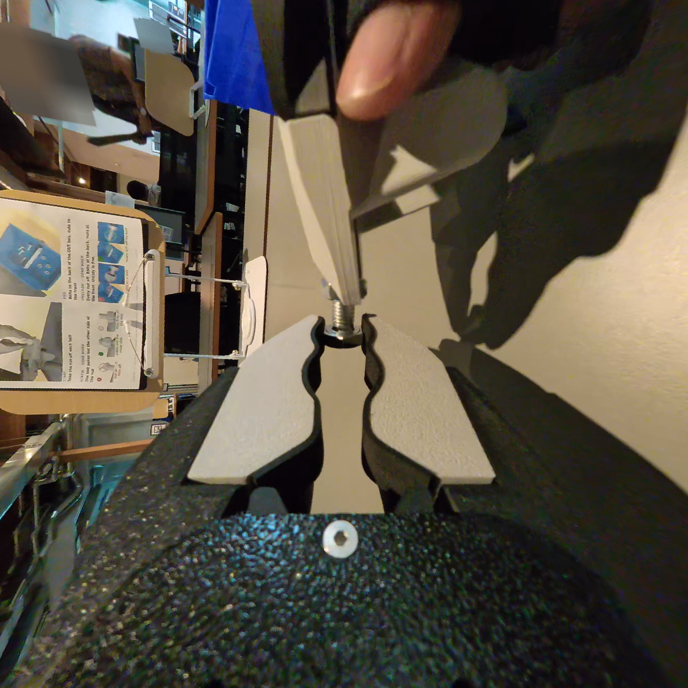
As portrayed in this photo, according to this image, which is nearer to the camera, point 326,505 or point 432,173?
point 432,173

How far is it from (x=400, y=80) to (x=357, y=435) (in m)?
0.222

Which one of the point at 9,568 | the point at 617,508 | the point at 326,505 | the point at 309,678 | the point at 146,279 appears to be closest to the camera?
the point at 309,678

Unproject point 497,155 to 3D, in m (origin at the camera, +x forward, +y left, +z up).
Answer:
(0.141, -0.075, 0.092)

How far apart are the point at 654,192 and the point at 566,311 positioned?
44mm

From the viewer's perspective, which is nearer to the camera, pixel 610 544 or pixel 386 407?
pixel 386 407

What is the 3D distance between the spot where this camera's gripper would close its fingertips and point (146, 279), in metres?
0.471

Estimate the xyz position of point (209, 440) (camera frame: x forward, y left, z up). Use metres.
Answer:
(0.071, 0.033, -0.024)

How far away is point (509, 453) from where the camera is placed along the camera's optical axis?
0.229 ft

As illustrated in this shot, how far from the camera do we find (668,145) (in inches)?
3.65

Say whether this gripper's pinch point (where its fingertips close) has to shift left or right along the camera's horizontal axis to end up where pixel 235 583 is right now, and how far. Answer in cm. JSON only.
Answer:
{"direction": "left", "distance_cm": 1.7}

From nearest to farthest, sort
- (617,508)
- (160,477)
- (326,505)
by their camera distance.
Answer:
1. (160,477)
2. (617,508)
3. (326,505)

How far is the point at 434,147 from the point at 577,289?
0.081 metres

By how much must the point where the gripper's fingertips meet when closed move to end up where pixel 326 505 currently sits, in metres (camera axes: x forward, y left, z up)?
(0.139, 0.017, -0.168)

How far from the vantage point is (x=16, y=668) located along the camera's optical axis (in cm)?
408.0

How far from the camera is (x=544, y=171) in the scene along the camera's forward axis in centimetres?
12.3

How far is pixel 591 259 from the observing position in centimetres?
10.9

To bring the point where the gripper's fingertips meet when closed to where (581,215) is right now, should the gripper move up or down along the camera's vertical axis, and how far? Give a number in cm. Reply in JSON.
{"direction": "up", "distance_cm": 4.0}

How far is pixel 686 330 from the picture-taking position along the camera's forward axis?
89 millimetres

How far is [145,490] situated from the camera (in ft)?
0.198

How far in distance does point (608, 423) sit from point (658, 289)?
48 millimetres

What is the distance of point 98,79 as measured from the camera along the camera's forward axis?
2.041 meters

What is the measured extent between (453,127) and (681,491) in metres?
0.128

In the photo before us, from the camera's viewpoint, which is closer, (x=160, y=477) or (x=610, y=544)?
(x=160, y=477)

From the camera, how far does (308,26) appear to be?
64 millimetres

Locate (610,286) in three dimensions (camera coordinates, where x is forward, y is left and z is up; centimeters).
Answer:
(10.4, -9.6, 2.1)
